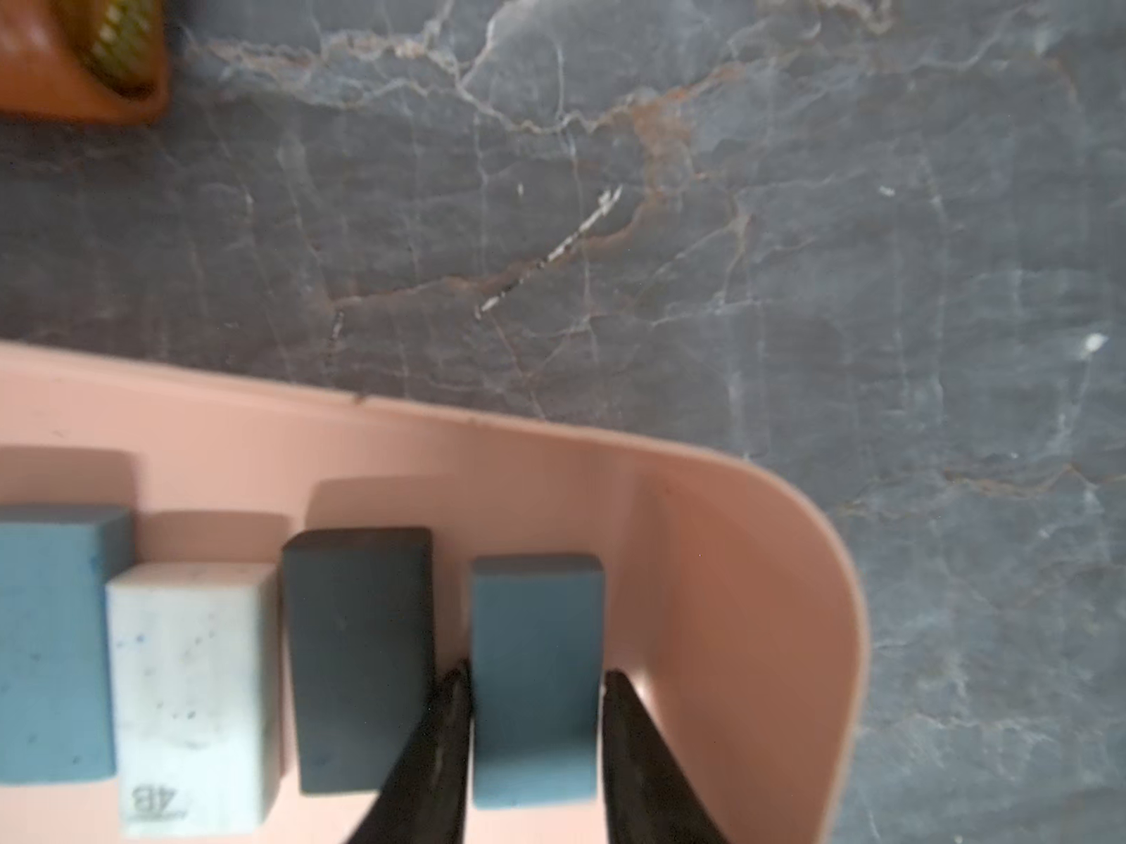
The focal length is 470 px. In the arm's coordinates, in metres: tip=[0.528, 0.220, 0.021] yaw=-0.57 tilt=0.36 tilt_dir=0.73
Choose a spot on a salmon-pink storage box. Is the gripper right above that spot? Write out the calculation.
Salmon-pink storage box: pixel (241, 461)
Spot straight below the gripper: (547, 693)
Offset right in the picture ~ -0.058 m
Offset up in the picture ~ 0.045 m
Picture right, in the arm's axes = (cos(yaw), sin(yaw)) = (cos(-0.57), sin(-0.57)) = (0.842, -0.540)
Picture up, in the arm's axes = (-sin(yaw), cos(yaw)) = (0.540, 0.842)
Move = offset right * picture right + offset up * picture up = -0.058 * (0.842, -0.540) + 0.045 * (0.540, 0.842) = (-0.025, 0.069) m
New position = tip + move = (0.528, 0.220) + (-0.025, 0.069) = (0.503, 0.289) m
Length of the move = sqrt((-0.025)**2 + 0.069**2) = 0.073 m
Lined up (within 0.02 m)? 0.073 >= 0.02, so no
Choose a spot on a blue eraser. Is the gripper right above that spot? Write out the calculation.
Blue eraser: pixel (536, 648)
Spot straight below the gripper: (547, 693)
Offset right in the picture ~ -0.003 m
Offset up in the picture ~ 0.012 m
Picture right, in the arm's axes = (cos(yaw), sin(yaw)) = (cos(-0.57), sin(-0.57)) = (0.842, -0.540)
Picture up, in the arm's axes = (-sin(yaw), cos(yaw)) = (0.540, 0.842)
Move = offset right * picture right + offset up * picture up = -0.003 * (0.842, -0.540) + 0.012 * (0.540, 0.842) = (0.004, 0.012) m
New position = tip + move = (0.528, 0.220) + (0.004, 0.012) = (0.532, 0.232) m
Length of the move = sqrt(0.004**2 + 0.012**2) = 0.013 m
Lined up (within 0.02 m)? 0.013 < 0.02, so yes
